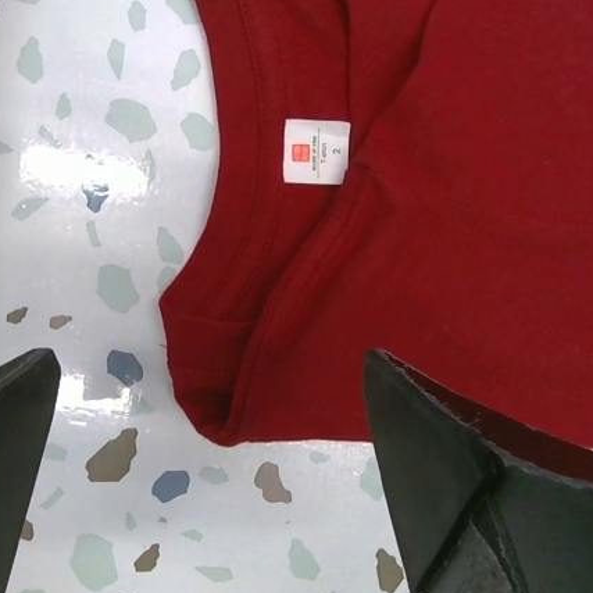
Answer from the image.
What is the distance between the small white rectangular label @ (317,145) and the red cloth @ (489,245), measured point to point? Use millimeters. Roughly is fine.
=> 80
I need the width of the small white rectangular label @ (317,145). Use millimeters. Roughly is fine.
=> 26
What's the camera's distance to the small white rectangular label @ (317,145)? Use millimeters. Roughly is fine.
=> 214
